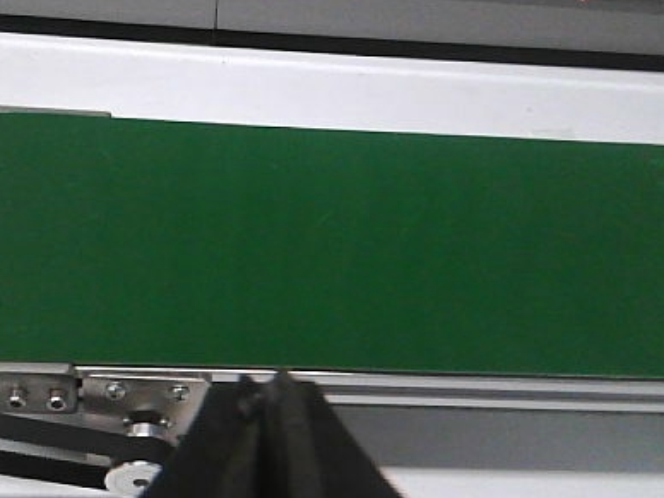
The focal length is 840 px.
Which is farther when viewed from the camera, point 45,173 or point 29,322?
point 45,173

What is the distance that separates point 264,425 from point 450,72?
0.528 m

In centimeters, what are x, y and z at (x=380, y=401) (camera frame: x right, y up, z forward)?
(1.9, -6.1, 34.2)

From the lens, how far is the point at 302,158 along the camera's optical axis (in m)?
0.412

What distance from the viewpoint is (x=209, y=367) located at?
1.055 feet

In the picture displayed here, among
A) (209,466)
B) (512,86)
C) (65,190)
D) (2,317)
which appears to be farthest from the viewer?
(512,86)

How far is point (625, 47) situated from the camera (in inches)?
24.99

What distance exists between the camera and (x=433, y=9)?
592mm

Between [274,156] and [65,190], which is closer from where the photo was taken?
[65,190]

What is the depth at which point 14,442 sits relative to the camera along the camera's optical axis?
0.302 m

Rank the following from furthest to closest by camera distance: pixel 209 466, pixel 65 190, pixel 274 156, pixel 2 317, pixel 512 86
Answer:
pixel 512 86 → pixel 274 156 → pixel 65 190 → pixel 2 317 → pixel 209 466

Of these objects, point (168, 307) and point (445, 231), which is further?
point (445, 231)

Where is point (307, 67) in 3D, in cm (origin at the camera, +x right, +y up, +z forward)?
(-1.8, 12.7, 58.7)

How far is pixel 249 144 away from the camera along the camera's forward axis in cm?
41.3

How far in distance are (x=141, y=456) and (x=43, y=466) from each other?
0.039m

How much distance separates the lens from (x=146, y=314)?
334mm

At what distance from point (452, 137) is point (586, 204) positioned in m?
0.073

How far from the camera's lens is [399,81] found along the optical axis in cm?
59.0

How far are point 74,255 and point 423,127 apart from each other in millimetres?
282

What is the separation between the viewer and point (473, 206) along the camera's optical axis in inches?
15.97

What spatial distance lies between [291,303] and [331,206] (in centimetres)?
6.3

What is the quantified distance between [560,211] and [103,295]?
0.218 meters

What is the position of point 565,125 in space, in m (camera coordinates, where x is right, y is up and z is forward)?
(0.156, 0.083, 0.580)
